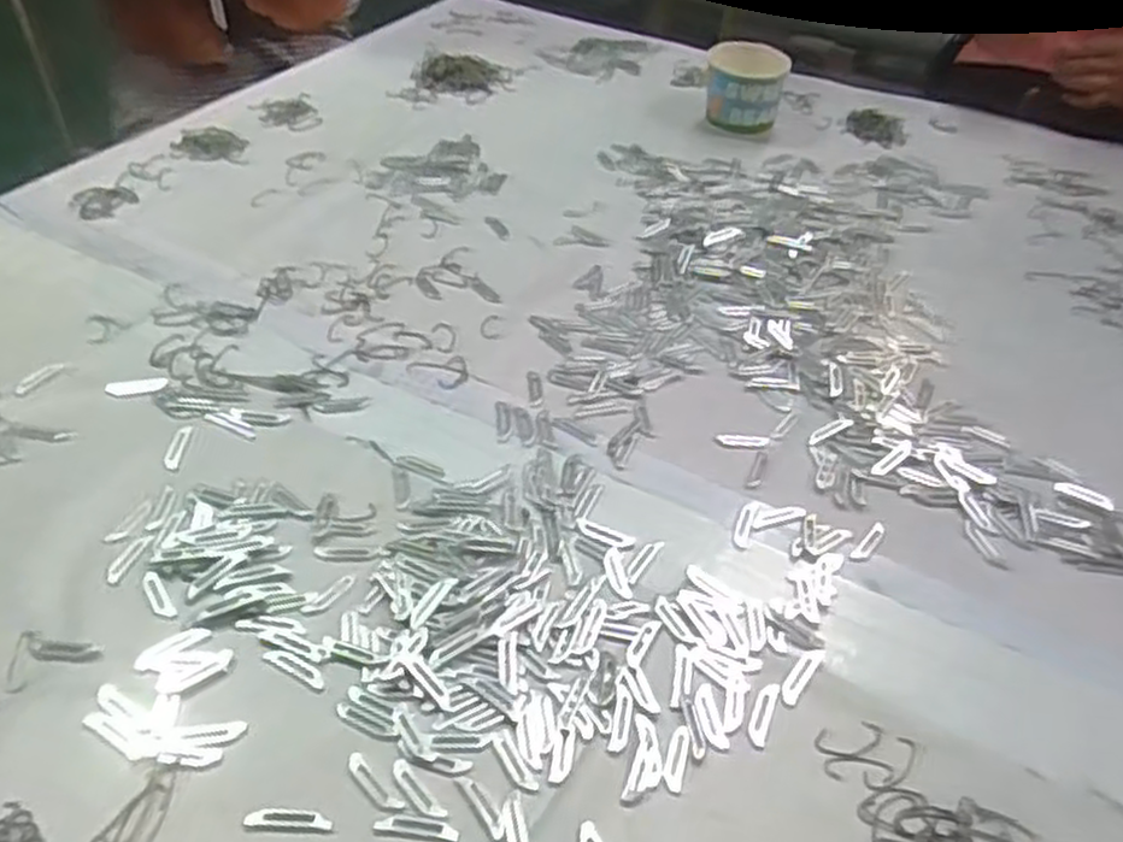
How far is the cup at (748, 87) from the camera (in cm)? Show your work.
Endpoints: (748, 41), (748, 134)
Actual size ≈ 10.6 cm
Size in the image = 134 − 41 = 93 px
Focal length ≈ 920 px
Depth = focal length × actual size ÷ size in the image = 920 × 10.6 ÷ 93 = 104.9 cm
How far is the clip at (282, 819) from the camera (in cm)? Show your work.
Endpoints: (242, 820), (333, 824)
Actual size ≈ 4.5 cm
Size in the image = √((333 − 242)² + (824 − 820)²) = 91 px
Depth = focal length × actual size ÷ size in the image = 920 × 4.5 ÷ 91 = 45.5 cm
